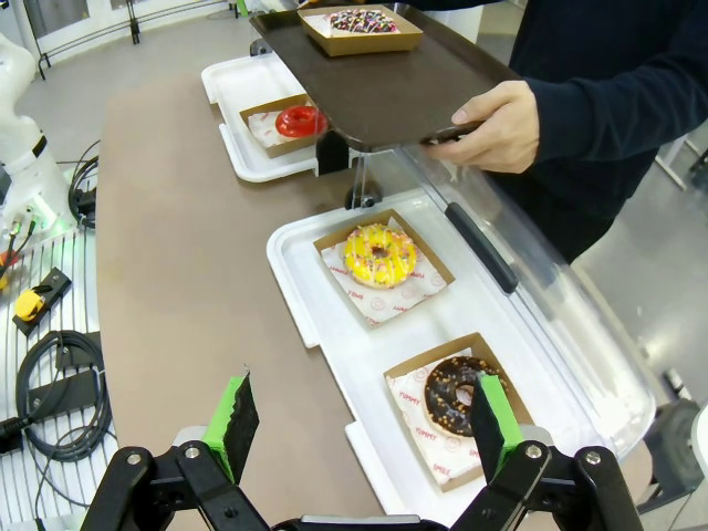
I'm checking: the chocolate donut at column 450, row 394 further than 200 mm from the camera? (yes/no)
Yes
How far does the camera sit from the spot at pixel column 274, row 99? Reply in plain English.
Approximately 750 mm.
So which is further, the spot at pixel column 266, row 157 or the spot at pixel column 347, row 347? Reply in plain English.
The spot at pixel column 266, row 157, I'd say.
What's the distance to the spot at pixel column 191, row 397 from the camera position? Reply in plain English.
Around 419 mm.
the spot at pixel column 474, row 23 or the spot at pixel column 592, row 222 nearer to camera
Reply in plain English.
The spot at pixel column 592, row 222 is nearer the lens.
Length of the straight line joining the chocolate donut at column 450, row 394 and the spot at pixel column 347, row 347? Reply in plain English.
Looks like 130 mm.
